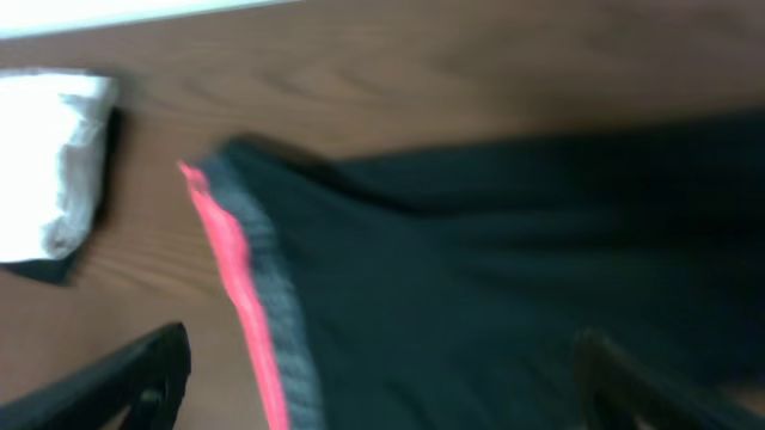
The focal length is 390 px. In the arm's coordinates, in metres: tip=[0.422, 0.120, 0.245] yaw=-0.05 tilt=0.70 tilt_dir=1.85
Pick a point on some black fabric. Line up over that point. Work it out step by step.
Black fabric: pixel (473, 250)
Going straight down, the gripper lands at: (457, 318)
Gap right in the image ≈ 0.017 m
Gap up in the image ≈ 0.059 m
Image right, in the arm's axes = (cos(yaw), sin(yaw)) = (cos(-0.05), sin(-0.05)) = (0.999, -0.050)
Image up, in the arm's axes = (-sin(yaw), cos(yaw)) = (0.050, 0.999)
Move = gap right * image right + gap up * image up = 0.017 * (0.999, -0.050) + 0.059 * (0.050, 0.999) = (0.020, 0.058) m
Target = tip + move = (0.422, 0.120) + (0.020, 0.058) = (0.442, 0.178) m
Length of the move = sqrt(0.020^2 + 0.058^2) = 0.061 m
Lined up before moving (within 0.02 m)? 0.061 >= 0.02, so no
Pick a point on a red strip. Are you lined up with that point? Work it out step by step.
Red strip: pixel (221, 226)
Going straight down, the gripper lands at: (457, 318)
Gap right in the image ≈ -0.242 m
Gap up in the image ≈ 0.091 m
Image right, in the arm's axes = (cos(yaw), sin(yaw)) = (cos(-0.05), sin(-0.05)) = (0.999, -0.050)
Image up, in the arm's axes = (-sin(yaw), cos(yaw)) = (0.050, 0.999)
Move = gap right * image right + gap up * image up = -0.242 * (0.999, -0.050) + 0.091 * (0.050, 0.999) = (-0.237, 0.103) m
Target = tip + move = (0.422, 0.120) + (-0.237, 0.103) = (0.185, 0.223) m
Length of the move = sqrt((-0.237)^2 + 0.103^2) = 0.258 m
Lined up (within 0.02 m)? 0.258 >= 0.02, so no
